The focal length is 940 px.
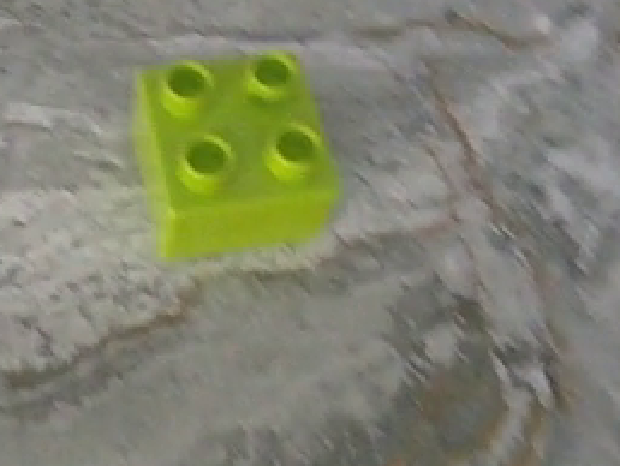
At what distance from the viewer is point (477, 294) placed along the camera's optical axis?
0.190 meters

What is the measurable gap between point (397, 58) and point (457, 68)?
0.014 m

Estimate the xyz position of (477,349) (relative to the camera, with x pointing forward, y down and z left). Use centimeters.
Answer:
(18.5, 2.2, -3.0)

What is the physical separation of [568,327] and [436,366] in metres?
0.029

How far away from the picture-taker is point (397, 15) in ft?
0.719

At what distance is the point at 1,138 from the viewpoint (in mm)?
181

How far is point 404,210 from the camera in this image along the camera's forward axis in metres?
0.195

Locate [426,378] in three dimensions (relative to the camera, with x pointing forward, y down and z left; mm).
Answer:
(180, 26, -21)

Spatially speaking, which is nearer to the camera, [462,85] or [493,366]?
[493,366]

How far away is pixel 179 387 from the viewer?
167mm

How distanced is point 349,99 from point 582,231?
0.054 meters

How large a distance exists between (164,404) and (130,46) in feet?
0.259

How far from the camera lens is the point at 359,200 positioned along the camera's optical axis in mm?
194

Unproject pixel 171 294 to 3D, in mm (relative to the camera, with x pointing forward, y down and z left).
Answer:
(175, 11, 26)

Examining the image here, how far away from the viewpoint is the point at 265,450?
16.6 centimetres

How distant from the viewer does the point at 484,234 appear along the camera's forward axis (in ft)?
0.646

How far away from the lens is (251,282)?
180mm

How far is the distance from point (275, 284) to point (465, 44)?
77 mm
